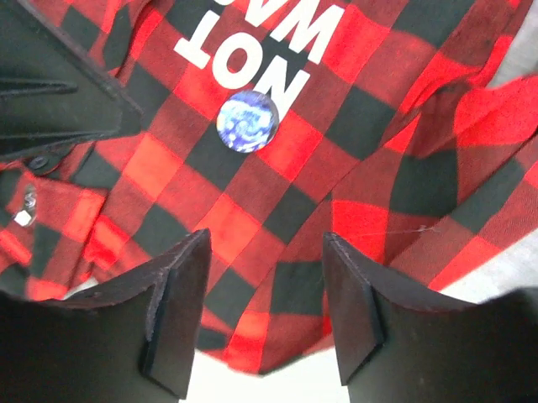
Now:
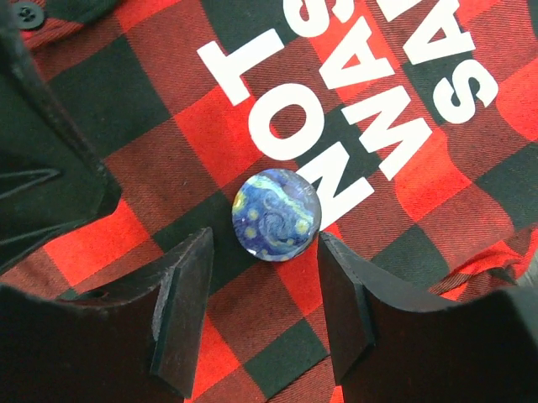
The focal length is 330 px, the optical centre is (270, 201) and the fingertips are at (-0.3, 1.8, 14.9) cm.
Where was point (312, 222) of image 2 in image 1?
[271, 115]
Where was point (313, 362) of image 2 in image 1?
[308, 213]
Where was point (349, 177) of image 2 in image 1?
[290, 75]
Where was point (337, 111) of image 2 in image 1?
[267, 37]
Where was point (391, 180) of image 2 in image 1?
[320, 63]
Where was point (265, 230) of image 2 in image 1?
[240, 132]
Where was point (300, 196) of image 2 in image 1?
[257, 102]
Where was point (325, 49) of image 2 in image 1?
[244, 3]
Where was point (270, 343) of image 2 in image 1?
[275, 206]
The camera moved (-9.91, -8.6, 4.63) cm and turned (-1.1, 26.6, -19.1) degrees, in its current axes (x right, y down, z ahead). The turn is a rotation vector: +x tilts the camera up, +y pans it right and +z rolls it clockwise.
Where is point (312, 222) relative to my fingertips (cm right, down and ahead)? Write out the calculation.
Same point in image 1: (271, 115)
Lens distortion: small
Without the rotation = (271, 115) rotated by (1.1, -26.6, 19.1) degrees = (143, 78)
Parallax in x = 143 − 312 = -169 px
Pixels from centre = 143 − 270 = -127 px
Depth = (focal length × move right − pixels from centre × move ahead) / parallax = (330 × (-9.91) − (-127) × 4.63) / (-169) = (-3270.3 − (-588.01)) / (-169) = -2682.29 / (-169) = 15.9 cm
Right of the camera = (x − centre x) × depth / focal length = (312 − 270) × 15.9 / 330 = 2.0 cm
Down from the camera = (y − centre y) × depth / focal length = (222 − 201) × 15.9 / 330 = 1.0 cm
Offset = (right, down, depth) − fingertips = (2.0, 1.0, 15.9) − (-0.3, 1.8, 14.9) = (2.3, -0.8, 1.0) cm
If I closed now, would that point be between the fingertips? maybe
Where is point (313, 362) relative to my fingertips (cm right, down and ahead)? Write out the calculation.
Same point in image 1: (308, 213)
Lens distortion: small
Without the rotation = (308, 213) rotated by (1.1, -26.6, 19.1) degrees = (147, 193)
Parallax in y = 193 − 362 = -169 px
Pixels from centre = 193 − 201 = -8 px
Depth = (focal length × move down − pixels from centre × move ahead) / parallax = (330 × (-8.6) − (-8) × 4.63) / (-169) = (-2838 − (-37.04)) / (-169) = -2800.96 / (-169) = 16.6 cm
Right of the camera = (x − centre x) × depth / focal length = (313 − 270) × 16.6 / 330 = 2.2 cm
Down from the camera = (y − centre y) × depth / focal length = (362 − 201) × 16.6 / 330 = 8.1 cm
Offset = (right, down, depth) − fingertips = (2.2, 8.1, 16.6) − (-0.3, 1.8, 14.9) = (2.5, 6.3, 1.7) cm
If I closed now, would that point be between the fingertips? no
